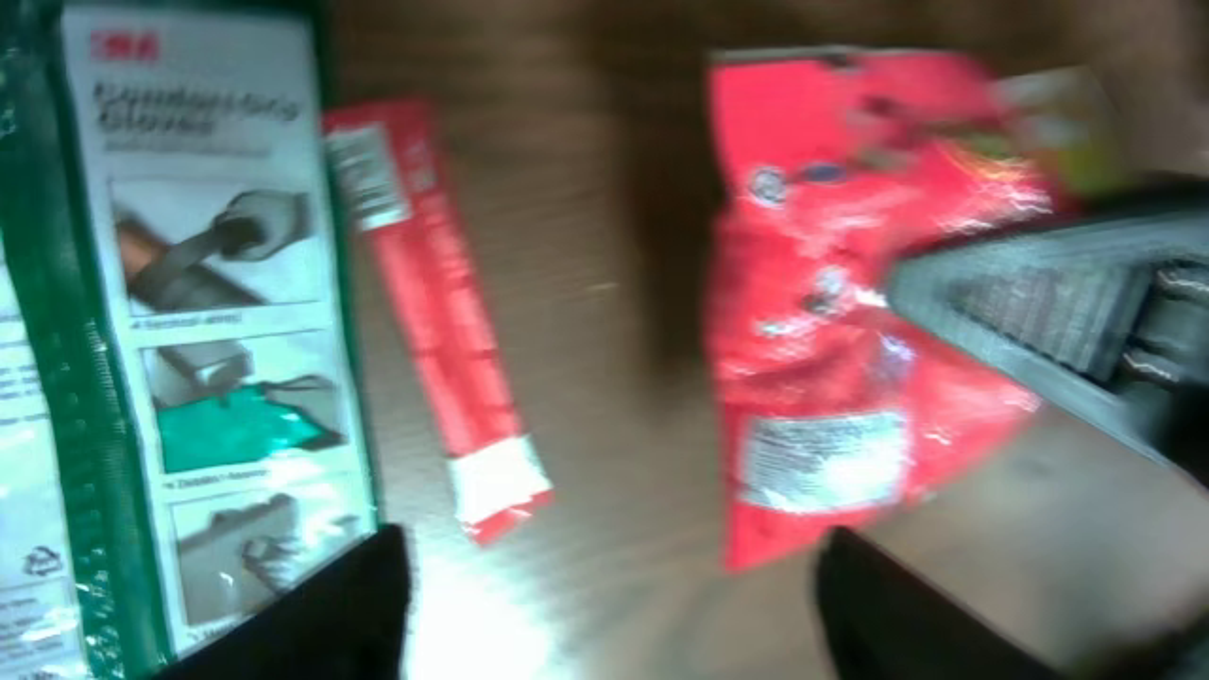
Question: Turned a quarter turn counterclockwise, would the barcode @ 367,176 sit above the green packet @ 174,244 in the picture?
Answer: yes

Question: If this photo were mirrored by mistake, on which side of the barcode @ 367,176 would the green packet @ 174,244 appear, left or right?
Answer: right

